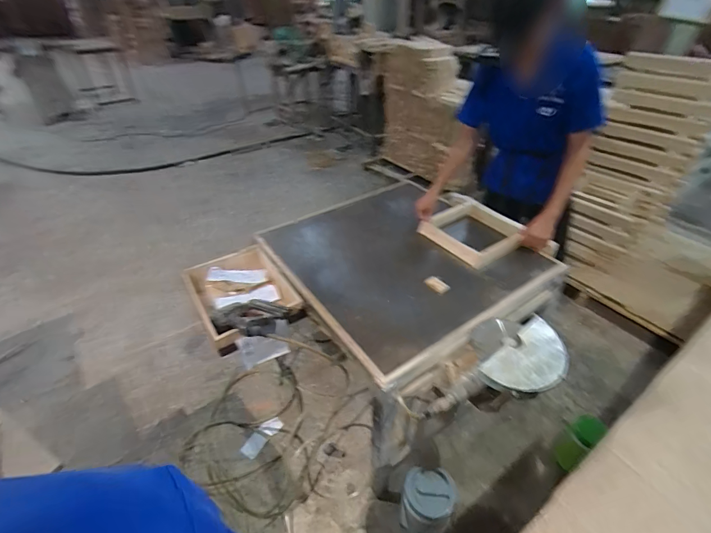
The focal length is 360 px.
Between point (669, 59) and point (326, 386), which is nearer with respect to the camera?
point (326, 386)

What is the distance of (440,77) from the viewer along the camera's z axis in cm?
253.3

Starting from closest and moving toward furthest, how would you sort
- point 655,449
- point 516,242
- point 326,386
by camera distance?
point 655,449, point 516,242, point 326,386

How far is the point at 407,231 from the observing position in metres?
1.458

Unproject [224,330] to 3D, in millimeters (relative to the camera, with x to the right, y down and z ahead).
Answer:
(-413, 203, 1147)

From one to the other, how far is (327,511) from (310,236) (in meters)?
1.008

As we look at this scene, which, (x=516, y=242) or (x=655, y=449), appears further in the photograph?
(x=516, y=242)

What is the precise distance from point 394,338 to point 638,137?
6.858ft

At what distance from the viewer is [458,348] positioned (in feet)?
3.413

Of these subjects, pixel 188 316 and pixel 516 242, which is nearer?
pixel 516 242

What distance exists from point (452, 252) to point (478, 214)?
24.9 centimetres

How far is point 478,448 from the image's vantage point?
1.408 meters

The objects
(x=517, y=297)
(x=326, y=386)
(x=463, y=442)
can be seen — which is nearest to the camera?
(x=517, y=297)

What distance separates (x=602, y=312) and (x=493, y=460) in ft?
3.380

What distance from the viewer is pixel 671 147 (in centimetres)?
204.8

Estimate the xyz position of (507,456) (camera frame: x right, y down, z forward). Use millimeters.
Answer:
(587, 734, 1401)

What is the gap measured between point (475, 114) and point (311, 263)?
847mm

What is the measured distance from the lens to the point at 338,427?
155.8 cm

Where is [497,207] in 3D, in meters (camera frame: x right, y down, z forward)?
(0.560, -0.231, 1.432)

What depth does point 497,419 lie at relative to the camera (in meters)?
1.545

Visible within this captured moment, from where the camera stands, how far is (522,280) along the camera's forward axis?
3.932ft

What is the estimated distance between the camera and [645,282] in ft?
6.849

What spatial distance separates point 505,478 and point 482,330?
0.714m
